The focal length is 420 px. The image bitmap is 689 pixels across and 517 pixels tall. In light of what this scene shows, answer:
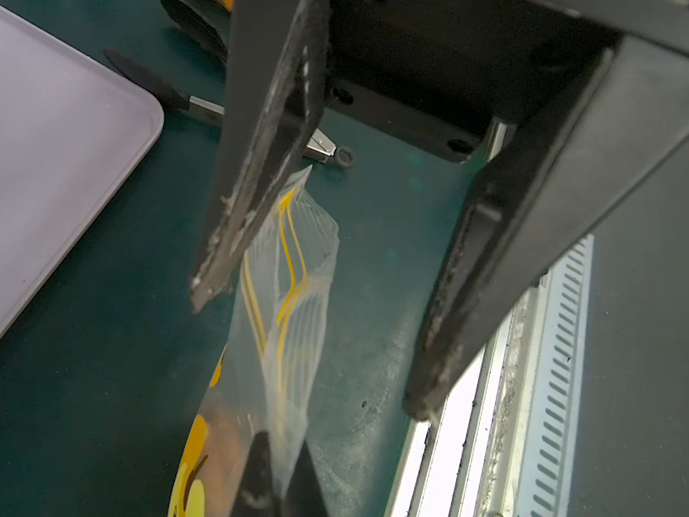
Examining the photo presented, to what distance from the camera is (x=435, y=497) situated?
34.3 centimetres

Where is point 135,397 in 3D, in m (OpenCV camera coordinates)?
(-0.148, 0.091, 0.284)

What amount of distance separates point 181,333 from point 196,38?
28.7 cm

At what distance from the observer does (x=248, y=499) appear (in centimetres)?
7.5

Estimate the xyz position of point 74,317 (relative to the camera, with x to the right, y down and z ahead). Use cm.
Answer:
(-19.9, 4.1, 28.5)

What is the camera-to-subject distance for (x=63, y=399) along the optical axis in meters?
0.267

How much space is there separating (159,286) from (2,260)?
11.6 cm

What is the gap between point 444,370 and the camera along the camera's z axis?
9.1 cm

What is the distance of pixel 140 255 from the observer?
0.317 meters

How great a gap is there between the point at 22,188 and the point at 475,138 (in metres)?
0.341

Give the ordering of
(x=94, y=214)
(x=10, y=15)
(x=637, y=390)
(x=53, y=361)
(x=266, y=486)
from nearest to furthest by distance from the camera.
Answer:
(x=266, y=486)
(x=53, y=361)
(x=94, y=214)
(x=10, y=15)
(x=637, y=390)

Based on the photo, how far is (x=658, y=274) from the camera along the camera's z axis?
504mm

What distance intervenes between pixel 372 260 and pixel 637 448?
0.265 metres

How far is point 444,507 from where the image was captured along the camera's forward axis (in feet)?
1.122

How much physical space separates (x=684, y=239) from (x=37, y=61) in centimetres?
70.0

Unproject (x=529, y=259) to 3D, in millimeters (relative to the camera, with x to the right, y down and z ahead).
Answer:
(35, 0, 90)

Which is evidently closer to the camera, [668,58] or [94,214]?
[668,58]

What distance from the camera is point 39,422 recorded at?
0.258 m

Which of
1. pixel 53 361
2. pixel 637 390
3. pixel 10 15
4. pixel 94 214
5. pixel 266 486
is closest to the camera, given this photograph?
pixel 266 486

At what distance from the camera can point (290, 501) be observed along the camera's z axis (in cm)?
7.6

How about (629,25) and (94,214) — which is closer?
(629,25)

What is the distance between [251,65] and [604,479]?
16.91 inches

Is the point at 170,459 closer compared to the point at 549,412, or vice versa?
the point at 170,459
